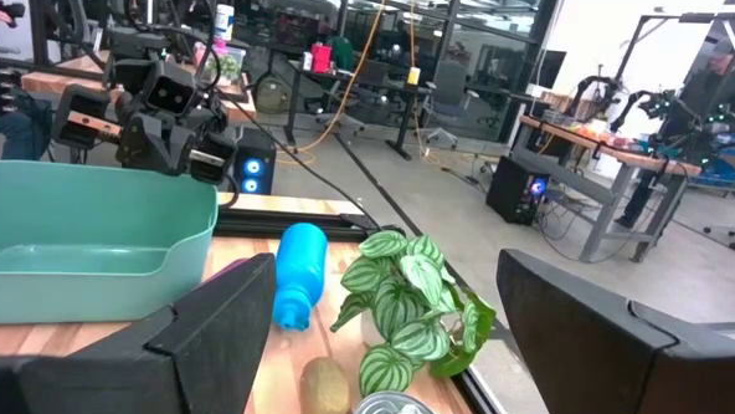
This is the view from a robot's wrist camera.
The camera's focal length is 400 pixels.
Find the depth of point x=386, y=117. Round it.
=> 499 cm
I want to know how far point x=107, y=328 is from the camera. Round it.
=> 43 cm
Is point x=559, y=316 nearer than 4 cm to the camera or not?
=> no
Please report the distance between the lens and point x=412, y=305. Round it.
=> 44 cm
